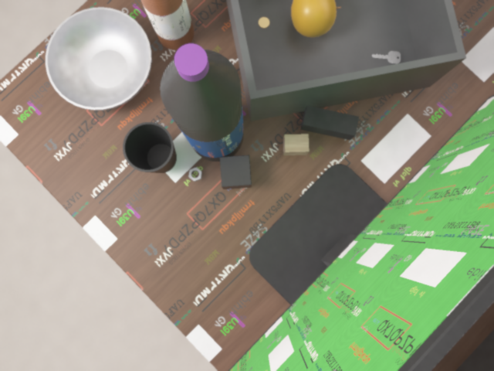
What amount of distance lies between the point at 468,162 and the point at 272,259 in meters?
0.34

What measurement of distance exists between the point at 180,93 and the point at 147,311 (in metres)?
1.23

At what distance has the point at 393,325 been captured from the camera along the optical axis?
0.26 metres

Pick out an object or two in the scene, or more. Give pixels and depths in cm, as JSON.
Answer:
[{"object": "bottle", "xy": [204, 100], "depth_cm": 43.1}]

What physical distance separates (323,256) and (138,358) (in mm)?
1076

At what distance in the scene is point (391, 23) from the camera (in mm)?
713

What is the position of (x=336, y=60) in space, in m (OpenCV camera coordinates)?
(0.147, -0.205, 0.707)

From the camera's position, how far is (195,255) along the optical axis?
0.68m

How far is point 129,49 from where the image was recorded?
2.321ft

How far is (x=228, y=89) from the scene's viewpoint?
446 mm

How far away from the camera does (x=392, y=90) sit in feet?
2.24

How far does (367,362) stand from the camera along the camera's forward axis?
24.6 centimetres

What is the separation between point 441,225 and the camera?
0.33m

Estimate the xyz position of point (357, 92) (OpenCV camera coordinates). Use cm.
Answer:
(16.8, -14.1, 65.1)

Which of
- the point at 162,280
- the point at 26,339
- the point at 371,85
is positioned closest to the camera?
the point at 371,85

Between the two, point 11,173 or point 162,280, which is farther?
point 11,173

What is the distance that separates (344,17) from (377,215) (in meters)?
0.36

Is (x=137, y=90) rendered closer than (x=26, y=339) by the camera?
Yes
